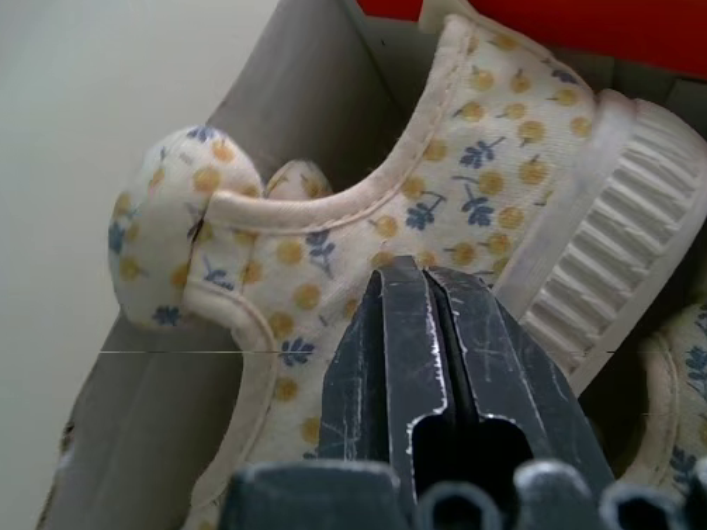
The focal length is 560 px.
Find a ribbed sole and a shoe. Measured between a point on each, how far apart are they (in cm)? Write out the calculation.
Ribbed sole: pixel (584, 273), depth: about 10.4 cm
Shoe: pixel (532, 184), depth: about 10.6 cm
Offset in the image plane: about 1.9 cm
Depth offset = 10.6 - 10.4 = 0.2 cm
Distance = sqrt(offset in the image plane^2 + depth offset^2) = sqrt(1.9^2 + 0.2^2) = 1.9 cm
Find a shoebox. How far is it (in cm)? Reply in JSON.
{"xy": [350, 26], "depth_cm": 14.7}
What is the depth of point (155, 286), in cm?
10.6
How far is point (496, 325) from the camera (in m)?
0.078
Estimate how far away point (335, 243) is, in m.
0.107
